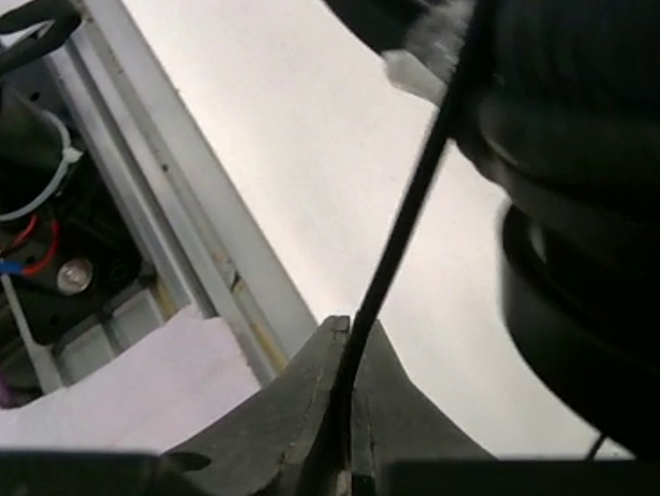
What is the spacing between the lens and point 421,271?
31.1cm

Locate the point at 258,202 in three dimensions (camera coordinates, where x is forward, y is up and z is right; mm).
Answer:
(354, 22, -35)

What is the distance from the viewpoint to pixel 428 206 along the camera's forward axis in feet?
1.05

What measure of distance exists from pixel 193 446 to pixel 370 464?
2.2 centimetres

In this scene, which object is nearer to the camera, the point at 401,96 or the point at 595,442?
the point at 595,442

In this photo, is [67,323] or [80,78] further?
[80,78]

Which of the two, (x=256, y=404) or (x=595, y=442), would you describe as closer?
(x=256, y=404)

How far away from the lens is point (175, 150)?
0.40 metres

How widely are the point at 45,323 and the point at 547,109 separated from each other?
0.35 metres

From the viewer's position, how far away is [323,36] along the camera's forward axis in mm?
379

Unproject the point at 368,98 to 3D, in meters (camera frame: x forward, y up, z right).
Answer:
(0.355, 0.075, 0.020)

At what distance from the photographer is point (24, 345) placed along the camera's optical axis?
370mm

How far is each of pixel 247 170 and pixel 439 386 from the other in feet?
0.49

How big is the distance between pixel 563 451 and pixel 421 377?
2.52 inches

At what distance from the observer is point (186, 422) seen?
322 mm

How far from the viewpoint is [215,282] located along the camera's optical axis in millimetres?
356

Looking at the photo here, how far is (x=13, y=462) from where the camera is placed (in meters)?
0.04
